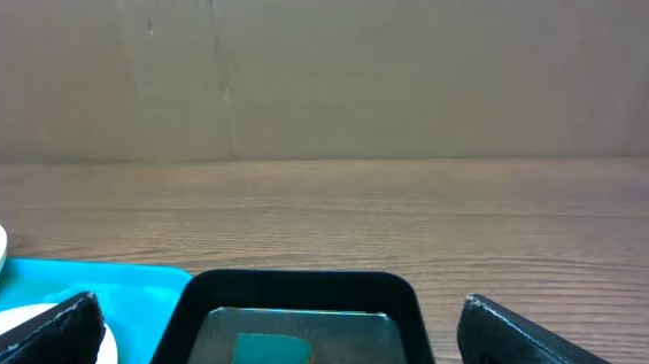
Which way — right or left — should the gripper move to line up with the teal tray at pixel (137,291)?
Left

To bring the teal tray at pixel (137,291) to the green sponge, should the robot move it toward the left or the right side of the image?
Right

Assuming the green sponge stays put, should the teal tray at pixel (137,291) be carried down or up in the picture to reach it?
Down

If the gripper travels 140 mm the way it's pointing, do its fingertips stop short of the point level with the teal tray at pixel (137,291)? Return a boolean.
True

